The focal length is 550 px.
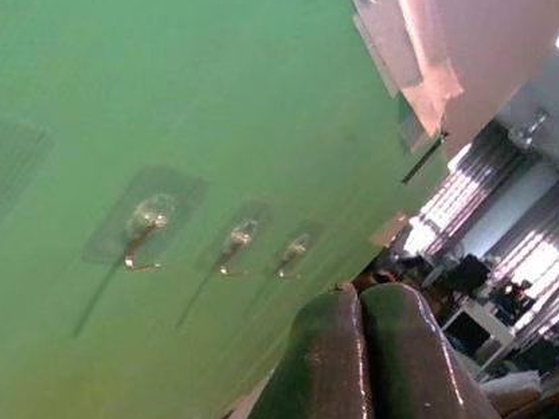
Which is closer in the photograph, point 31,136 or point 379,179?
point 31,136

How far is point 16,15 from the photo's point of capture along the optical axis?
5.96 inches

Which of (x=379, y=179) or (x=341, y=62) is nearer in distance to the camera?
(x=341, y=62)

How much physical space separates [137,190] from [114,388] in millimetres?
188

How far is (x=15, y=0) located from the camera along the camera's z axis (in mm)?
149

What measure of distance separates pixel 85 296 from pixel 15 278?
0.157 ft

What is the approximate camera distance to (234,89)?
0.790 ft

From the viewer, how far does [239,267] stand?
38.4cm

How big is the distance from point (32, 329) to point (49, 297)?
0.067ft

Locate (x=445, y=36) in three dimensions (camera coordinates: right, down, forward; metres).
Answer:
(0.112, -0.116, 0.374)

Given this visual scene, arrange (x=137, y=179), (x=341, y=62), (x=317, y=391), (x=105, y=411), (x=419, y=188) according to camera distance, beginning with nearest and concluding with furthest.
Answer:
(x=317, y=391) < (x=137, y=179) < (x=341, y=62) < (x=105, y=411) < (x=419, y=188)

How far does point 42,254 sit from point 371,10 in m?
0.191

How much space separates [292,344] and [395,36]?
27.0 centimetres

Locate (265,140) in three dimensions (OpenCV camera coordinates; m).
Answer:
(-0.007, -0.035, 0.289)

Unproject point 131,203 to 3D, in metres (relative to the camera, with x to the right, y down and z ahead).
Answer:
(-0.065, -0.002, 0.243)

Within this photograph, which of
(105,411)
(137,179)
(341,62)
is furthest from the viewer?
(105,411)

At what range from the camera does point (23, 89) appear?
0.167m

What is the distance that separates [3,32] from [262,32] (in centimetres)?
10.5

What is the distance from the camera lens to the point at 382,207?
54.0 centimetres

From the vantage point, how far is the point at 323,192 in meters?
0.401

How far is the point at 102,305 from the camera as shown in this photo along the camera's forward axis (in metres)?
0.282

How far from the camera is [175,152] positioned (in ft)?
0.791

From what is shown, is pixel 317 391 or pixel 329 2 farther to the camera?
pixel 329 2
